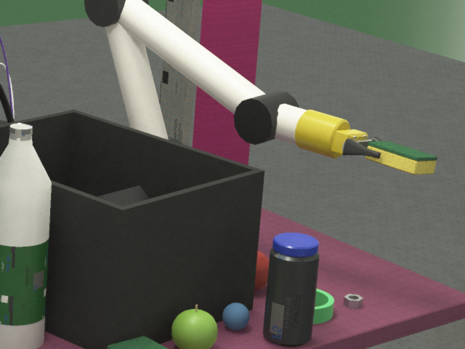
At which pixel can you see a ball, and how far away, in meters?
(235, 316), 2.371 meters

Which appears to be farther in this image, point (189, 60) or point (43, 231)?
point (189, 60)

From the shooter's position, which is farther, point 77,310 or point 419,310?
point 419,310

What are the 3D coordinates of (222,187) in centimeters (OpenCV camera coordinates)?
(-1.4, 1.9, 234.3)

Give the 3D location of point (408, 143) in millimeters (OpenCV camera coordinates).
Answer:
(668, -117, 6215)

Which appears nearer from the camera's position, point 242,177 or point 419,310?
point 242,177

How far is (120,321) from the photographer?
2242 millimetres

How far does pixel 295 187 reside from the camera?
5.58 m

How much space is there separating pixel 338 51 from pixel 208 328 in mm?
5436

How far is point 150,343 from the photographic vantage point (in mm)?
2247

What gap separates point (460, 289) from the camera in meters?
4.76

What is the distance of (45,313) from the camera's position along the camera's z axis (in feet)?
7.63

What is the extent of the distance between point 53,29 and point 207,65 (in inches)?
198.16

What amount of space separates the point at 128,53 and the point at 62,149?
0.23m

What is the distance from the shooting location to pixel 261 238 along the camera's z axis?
278.9cm

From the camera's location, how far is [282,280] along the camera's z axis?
7.605 feet

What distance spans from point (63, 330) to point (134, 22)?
0.64m

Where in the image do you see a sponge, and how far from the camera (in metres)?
(402,158), 2.479 metres

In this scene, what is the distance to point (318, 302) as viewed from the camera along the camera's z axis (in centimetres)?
250.6
